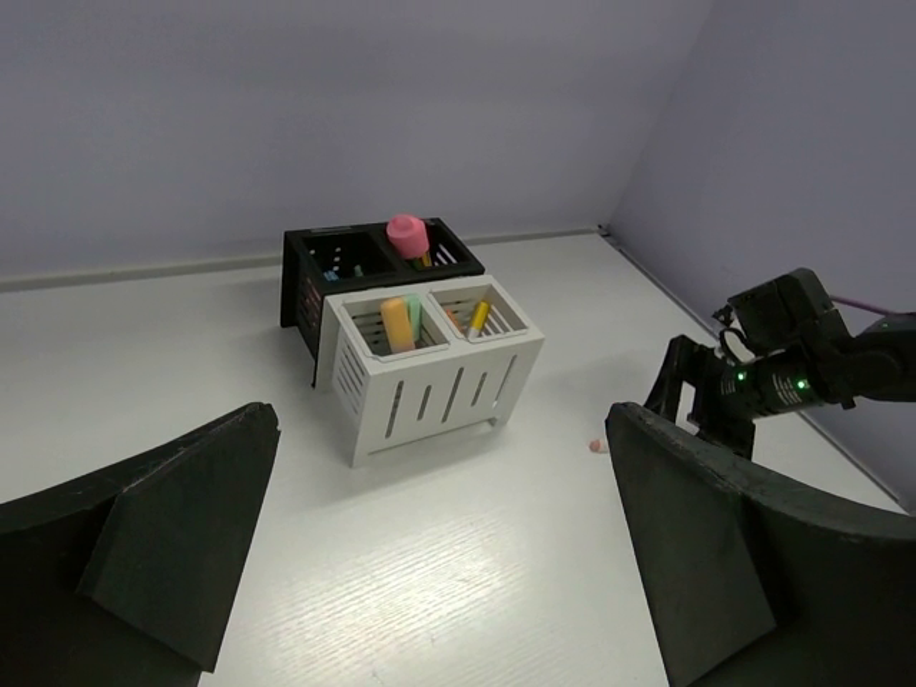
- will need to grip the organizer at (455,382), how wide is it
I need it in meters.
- 0.151 m or so.
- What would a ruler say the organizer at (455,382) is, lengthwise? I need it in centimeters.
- Somewhere around 23.6 cm.
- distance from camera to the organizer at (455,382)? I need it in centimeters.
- About 52.5 cm from the camera.
